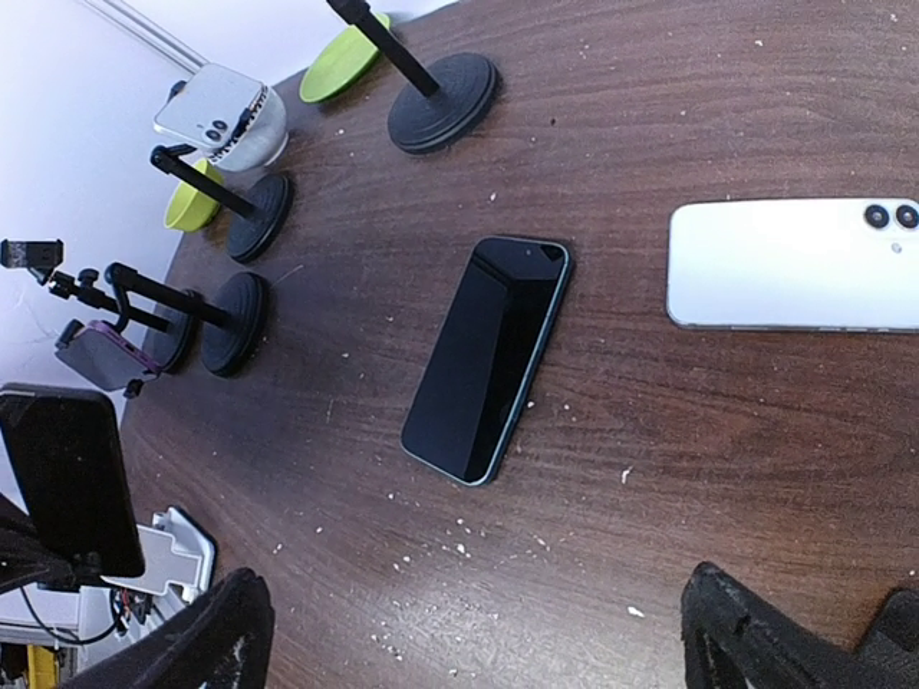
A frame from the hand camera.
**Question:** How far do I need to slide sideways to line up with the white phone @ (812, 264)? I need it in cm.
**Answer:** 16.8 cm to the right

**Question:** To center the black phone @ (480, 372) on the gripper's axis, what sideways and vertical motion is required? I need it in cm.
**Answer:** 0.6 cm to the right, 4.3 cm down

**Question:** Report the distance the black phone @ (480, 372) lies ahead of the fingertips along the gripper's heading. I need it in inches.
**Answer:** Roughly 7.4 in

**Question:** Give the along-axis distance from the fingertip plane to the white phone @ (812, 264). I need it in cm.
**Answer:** Roughly 13.2 cm

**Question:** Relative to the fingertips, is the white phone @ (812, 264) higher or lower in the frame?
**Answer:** Higher

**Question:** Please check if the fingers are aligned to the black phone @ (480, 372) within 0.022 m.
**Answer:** No

